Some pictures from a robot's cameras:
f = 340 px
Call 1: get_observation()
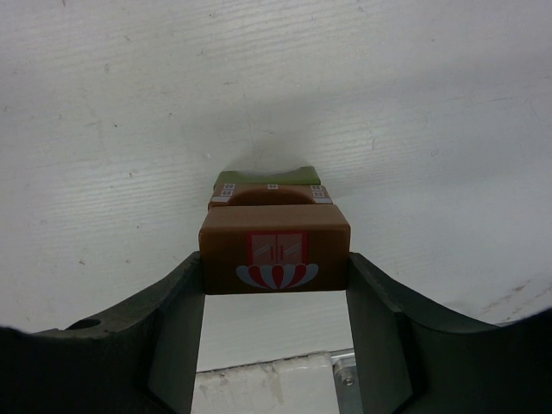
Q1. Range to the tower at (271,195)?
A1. The tower at (271,195) has a depth from the camera of 6.7 inches.

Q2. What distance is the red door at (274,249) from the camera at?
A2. The distance from the camera to the red door at (274,249) is 5.2 inches.

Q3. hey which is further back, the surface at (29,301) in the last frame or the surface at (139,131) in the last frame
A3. Ranking the surface at (29,301) in the last frame and the surface at (139,131) in the last frame by depth, the farther comes out as the surface at (29,301) in the last frame.

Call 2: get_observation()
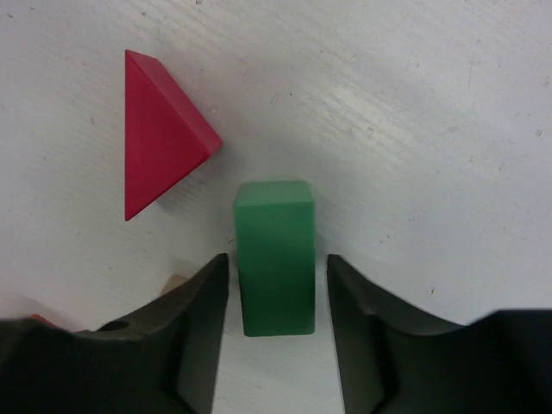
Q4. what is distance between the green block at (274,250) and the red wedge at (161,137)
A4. The distance separating the green block at (274,250) and the red wedge at (161,137) is roughly 2.2 inches.

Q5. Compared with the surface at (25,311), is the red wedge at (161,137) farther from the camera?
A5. nope

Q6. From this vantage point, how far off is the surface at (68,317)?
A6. Seen from the camera, the surface at (68,317) lies at a depth of 6.6 inches.

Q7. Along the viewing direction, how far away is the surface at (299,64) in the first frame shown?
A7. By my estimate, the surface at (299,64) in the first frame shown is 7.5 inches from the camera.

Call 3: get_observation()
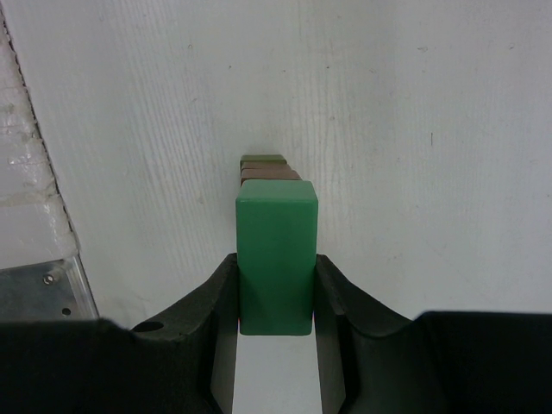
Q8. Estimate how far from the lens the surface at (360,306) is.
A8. From the viewpoint of this photo, the surface at (360,306) is 3.4 inches away.

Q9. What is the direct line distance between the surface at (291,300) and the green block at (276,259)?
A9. The vector from the surface at (291,300) to the green block at (276,259) has a length of 0.7 inches.

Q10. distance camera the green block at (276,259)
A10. Looking through the camera, the green block at (276,259) is about 4.9 inches away.

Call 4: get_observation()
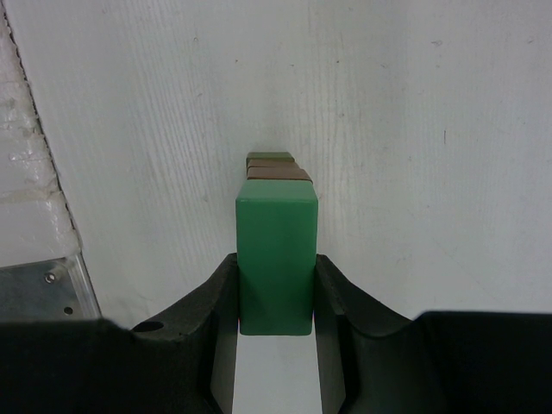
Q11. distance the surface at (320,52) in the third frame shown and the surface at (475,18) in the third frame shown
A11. Measured in 3D, the distance from the surface at (320,52) in the third frame shown to the surface at (475,18) in the third frame shown is 4.2 inches.

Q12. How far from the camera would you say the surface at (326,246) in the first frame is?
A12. Along the camera's viewing axis, the surface at (326,246) in the first frame is 5.3 inches out.

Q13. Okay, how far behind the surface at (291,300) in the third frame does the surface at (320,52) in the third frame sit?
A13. The front-to-back separation from the surface at (291,300) in the third frame back to the surface at (320,52) in the third frame is 3.8 inches.

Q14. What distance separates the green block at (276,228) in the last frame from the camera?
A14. The green block at (276,228) in the last frame has a depth from the camera of 4.8 inches.

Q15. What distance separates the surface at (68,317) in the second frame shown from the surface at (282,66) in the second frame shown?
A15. Going straight from the surface at (68,317) in the second frame shown to the surface at (282,66) in the second frame shown covers 6.2 inches.

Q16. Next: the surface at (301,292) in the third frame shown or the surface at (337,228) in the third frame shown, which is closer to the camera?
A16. The surface at (301,292) in the third frame shown and the surface at (337,228) in the third frame shown differ in depth, and the closer of them is the surface at (301,292) in the third frame shown.

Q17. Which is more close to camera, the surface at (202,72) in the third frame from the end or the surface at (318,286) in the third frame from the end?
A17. Of the two, the surface at (202,72) in the third frame from the end and the surface at (318,286) in the third frame from the end, the one nearest the camera is the surface at (202,72) in the third frame from the end.

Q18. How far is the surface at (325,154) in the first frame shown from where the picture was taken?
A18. The surface at (325,154) in the first frame shown sits 8.3 inches from the camera.

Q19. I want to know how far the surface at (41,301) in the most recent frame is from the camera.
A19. The image puts the surface at (41,301) in the most recent frame at a depth of 9.2 inches.

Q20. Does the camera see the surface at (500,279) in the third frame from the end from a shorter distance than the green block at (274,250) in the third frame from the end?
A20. nope

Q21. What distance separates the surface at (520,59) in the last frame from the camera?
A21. The image puts the surface at (520,59) in the last frame at a depth of 8.9 inches.

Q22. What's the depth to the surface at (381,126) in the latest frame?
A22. The distance from the camera to the surface at (381,126) in the latest frame is 9.2 inches.

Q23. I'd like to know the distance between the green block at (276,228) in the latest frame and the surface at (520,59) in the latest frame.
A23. A string stretched from the green block at (276,228) in the latest frame to the surface at (520,59) in the latest frame would measure 8.8 inches.

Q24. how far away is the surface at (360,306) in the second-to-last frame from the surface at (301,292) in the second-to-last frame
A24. As the crow flies, the surface at (301,292) in the second-to-last frame to the surface at (360,306) in the second-to-last frame is 1.8 inches.

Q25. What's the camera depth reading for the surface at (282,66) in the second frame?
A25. The depth of the surface at (282,66) in the second frame is 5.0 inches.

